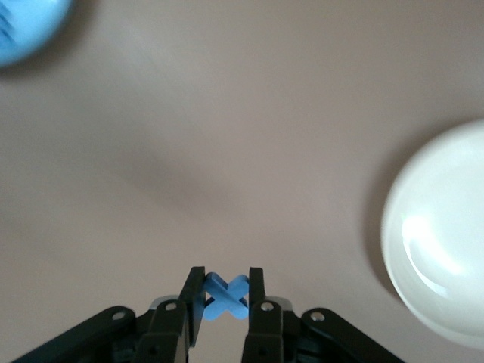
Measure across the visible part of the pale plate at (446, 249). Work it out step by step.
Actual size: about 17.8 cm
Edges: (432, 141), (432, 330)
Size in the image = 330 - 141 = 189 px
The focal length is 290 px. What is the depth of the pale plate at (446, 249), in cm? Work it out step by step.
Distance from the camera = focal length * actual size / size in the image = 290 * 17.8 / 189 = 27.3 cm
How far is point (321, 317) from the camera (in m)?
0.108
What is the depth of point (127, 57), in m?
0.288
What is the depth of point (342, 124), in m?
0.283
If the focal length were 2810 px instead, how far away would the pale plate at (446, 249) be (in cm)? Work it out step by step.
Distance from the camera = focal length * actual size / size in the image = 2810 * 17.8 / 189 = 264.6 cm
